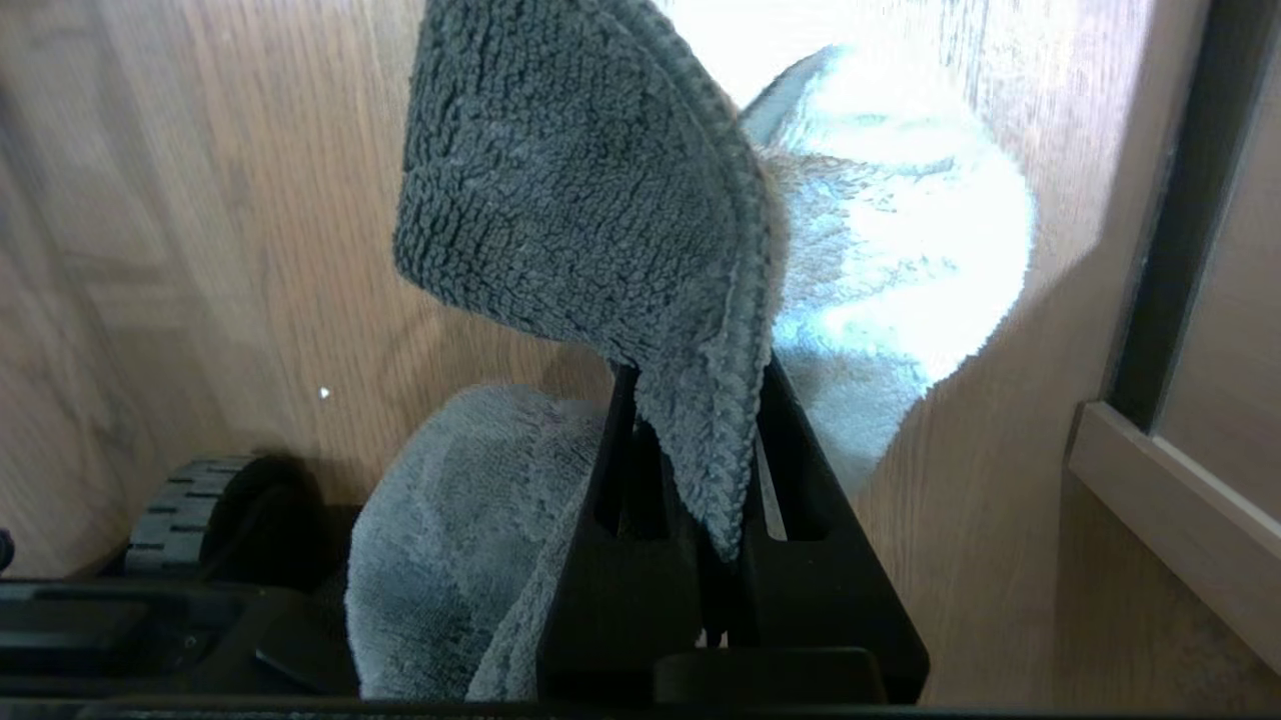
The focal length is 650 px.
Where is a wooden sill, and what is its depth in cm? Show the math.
Position in the image: (1162, 500)
Edges: (1162, 560), (1232, 489)
Size in pixels = sqrt((1232 - 1162)**2 + (560 - 489)**2) = 100 px
Actual size ~ 6.7 cm
Depth = focal length * actual size / size in pixels = 650 * 6.7 / 100 = 43.5 cm
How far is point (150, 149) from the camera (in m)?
0.454
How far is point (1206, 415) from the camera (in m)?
0.414
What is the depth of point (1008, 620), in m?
0.597
